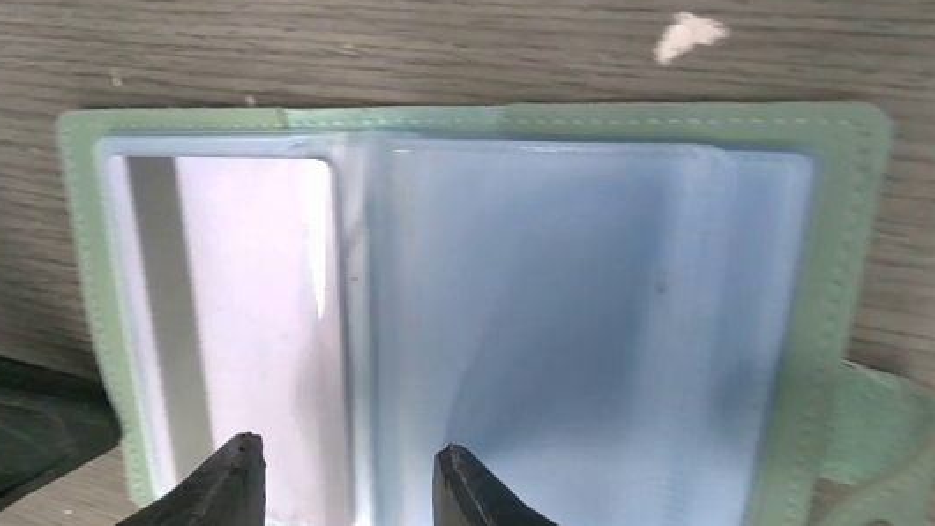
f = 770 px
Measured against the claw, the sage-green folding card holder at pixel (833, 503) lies right.
